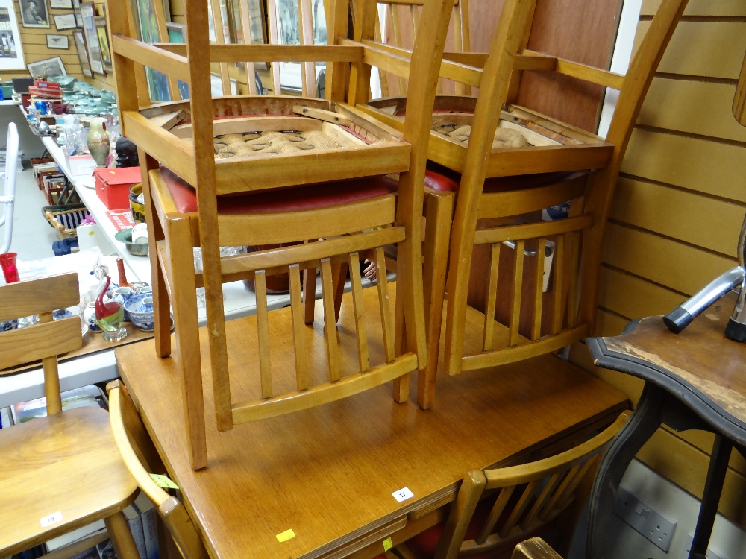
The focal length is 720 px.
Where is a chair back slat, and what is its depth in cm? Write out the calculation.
Location: (330, 320)
Opposite edges: (324, 258), (333, 381)
Size in the image = √((333 - 324)² + (381 - 258)²) = 123 px
Actual size ≈ 24.3 cm
Distance from the camera = focal length × actual size / size in the image = 720 × 24.3 / 123 = 142.2 cm
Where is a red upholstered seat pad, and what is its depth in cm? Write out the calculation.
Location: (284, 196)
Opposite edges: (172, 196), (396, 189)
Size in the image = √((396 - 172)² + (196 - 189)²) = 224 px
Actual size ≈ 42.4 cm
Distance from the camera = focal length × actual size / size in the image = 720 × 42.4 / 224 = 136.3 cm
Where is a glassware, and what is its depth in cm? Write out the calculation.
Location: (110, 315)
Opposite edges: (101, 282), (116, 340)
Size in the image = √((116 - 101)² + (340 - 282)²) = 60 px
Actual size ≈ 15.6 cm
Distance from the camera = focal length × actual size / size in the image = 720 × 15.6 / 60 = 187.2 cm
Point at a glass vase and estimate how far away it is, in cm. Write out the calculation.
Location: (98, 141)
Opposite edges: (95, 116), (101, 168)
Size in the image = √((101 - 95)² + (168 - 116)²) = 52 px
Actual size ≈ 24.0 cm
Distance from the camera = focal length × actual size / size in the image = 720 × 24.0 / 52 = 332.3 cm
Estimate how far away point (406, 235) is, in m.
1.426
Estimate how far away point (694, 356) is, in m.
1.139
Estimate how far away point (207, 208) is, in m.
1.220
